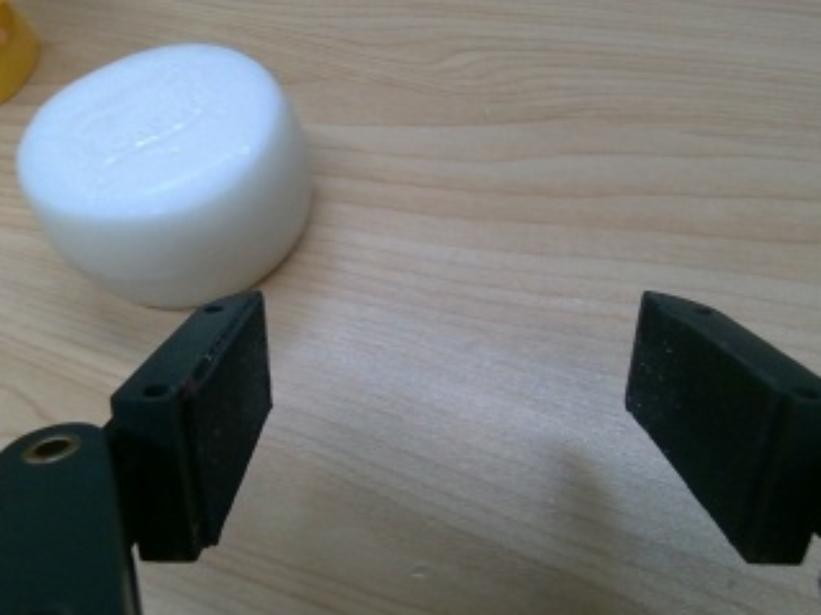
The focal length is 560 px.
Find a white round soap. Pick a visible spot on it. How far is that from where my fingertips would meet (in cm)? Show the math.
Where the fingertips would meet: pixel (447, 341), depth ≈ 11.2 cm
White round soap: pixel (166, 186), depth ≈ 11.9 cm
Ahead = object depth − fingertip depth = 11.9 − 11.2 = 0.7 cm
Right of the fingertips ≈ -5.9 cm
Down from the fingertips ≈ -3.2 cm
Total distance = √(ahead² + right² + down²) = √(0.7² + (-5.9)² + (-3.2)²) = 6.7 cm
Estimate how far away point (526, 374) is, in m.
0.131
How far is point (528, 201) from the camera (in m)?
0.158
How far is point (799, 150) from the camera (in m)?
0.163
